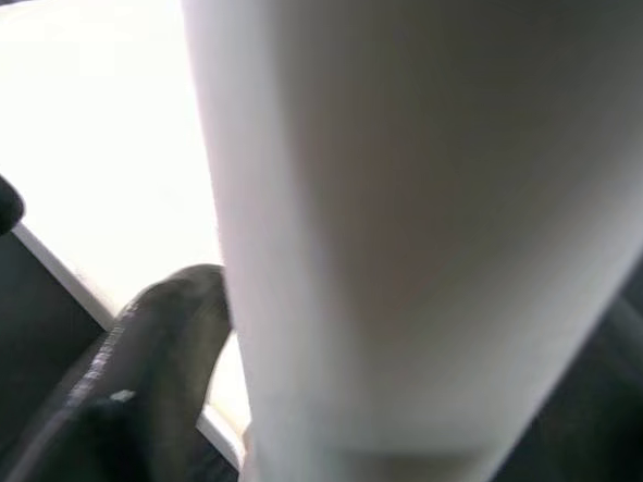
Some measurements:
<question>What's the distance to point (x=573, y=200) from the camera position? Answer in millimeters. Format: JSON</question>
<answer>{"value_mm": 66}</answer>
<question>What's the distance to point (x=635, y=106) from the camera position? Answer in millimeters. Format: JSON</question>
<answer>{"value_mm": 60}</answer>
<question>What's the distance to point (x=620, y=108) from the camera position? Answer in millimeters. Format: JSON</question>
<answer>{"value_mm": 60}</answer>
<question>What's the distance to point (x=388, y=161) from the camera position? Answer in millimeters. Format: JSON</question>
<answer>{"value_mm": 65}</answer>
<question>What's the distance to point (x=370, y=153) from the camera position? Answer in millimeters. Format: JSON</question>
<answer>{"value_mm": 64}</answer>
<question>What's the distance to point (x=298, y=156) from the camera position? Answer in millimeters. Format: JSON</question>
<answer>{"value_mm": 62}</answer>
